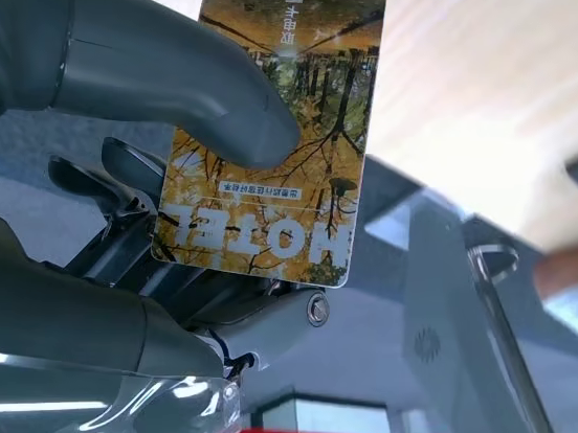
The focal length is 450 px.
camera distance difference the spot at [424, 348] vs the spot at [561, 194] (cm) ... 91.8
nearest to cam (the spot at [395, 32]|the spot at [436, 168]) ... spot at [395, 32]
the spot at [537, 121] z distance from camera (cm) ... 32.6
